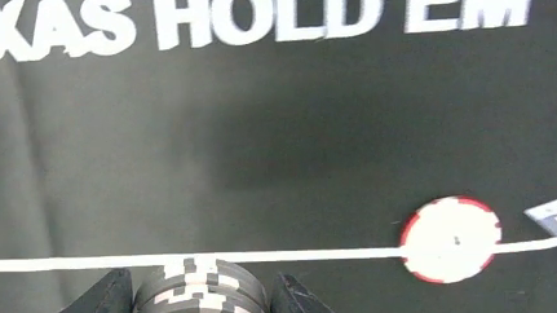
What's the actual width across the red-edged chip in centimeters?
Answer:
4.1
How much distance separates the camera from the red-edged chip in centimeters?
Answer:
21.8
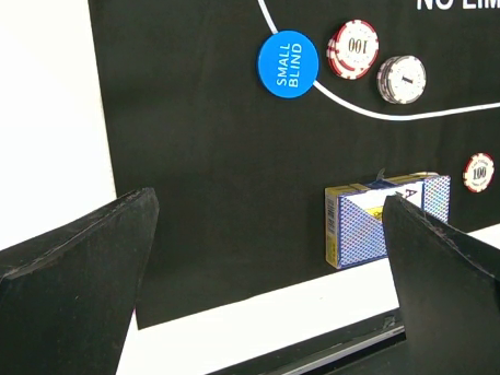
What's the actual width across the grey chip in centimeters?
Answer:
4.3
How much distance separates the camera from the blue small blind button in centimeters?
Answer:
32.3
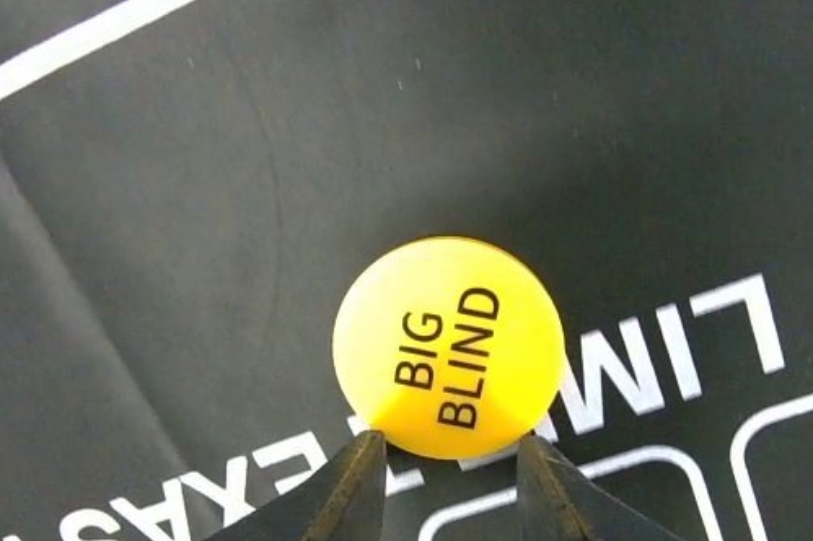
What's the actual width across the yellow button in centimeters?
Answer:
4.9
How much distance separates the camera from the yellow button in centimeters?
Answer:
13.5
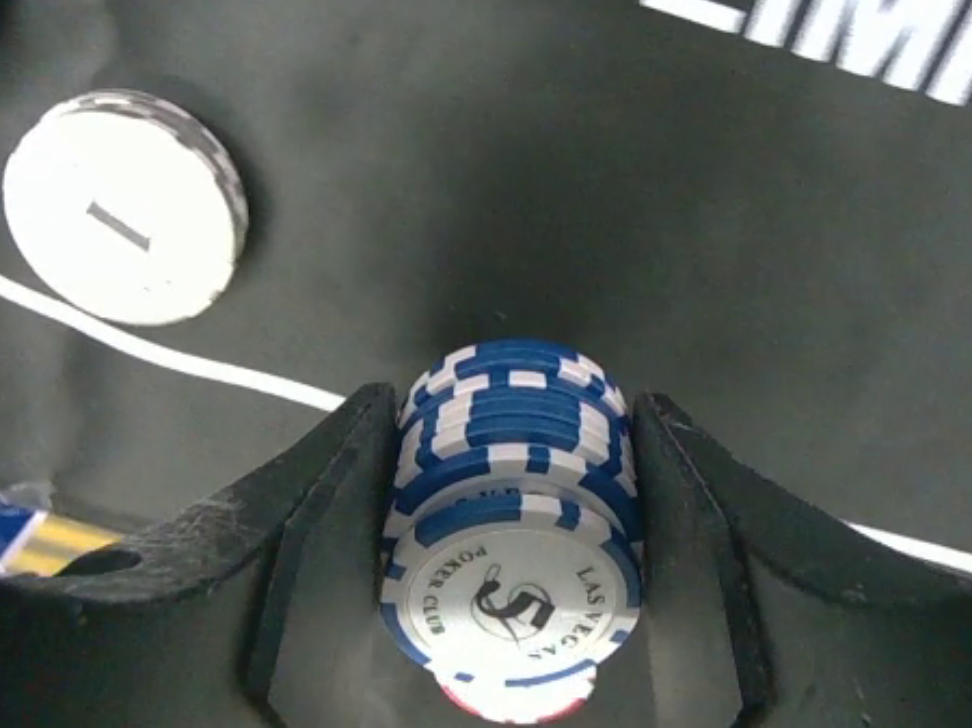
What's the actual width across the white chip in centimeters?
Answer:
4.0
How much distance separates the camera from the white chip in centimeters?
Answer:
14.3
